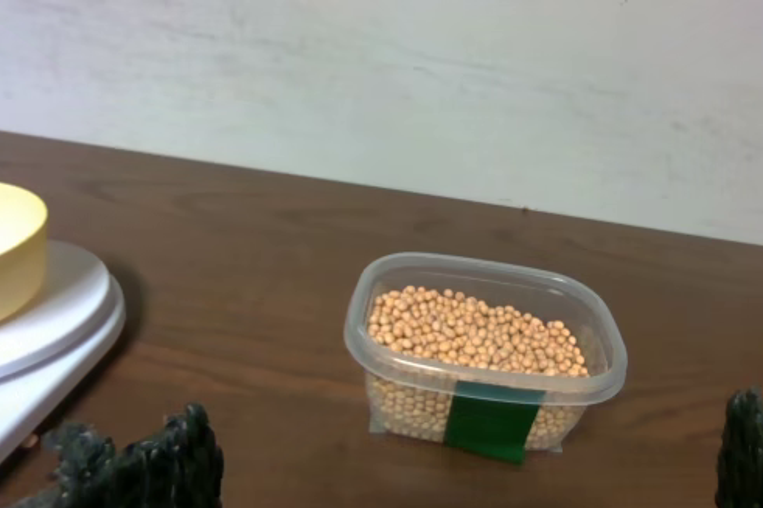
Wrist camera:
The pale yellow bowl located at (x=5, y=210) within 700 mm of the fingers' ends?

Yes

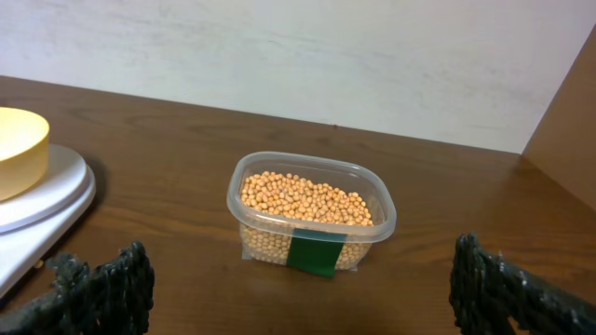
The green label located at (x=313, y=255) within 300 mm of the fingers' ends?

Yes

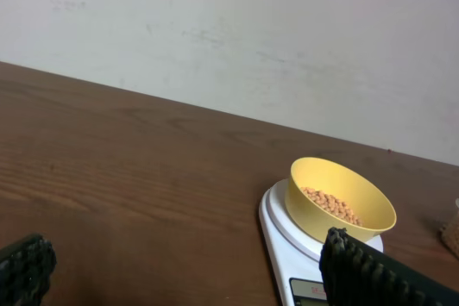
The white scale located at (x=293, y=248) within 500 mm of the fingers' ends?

Yes

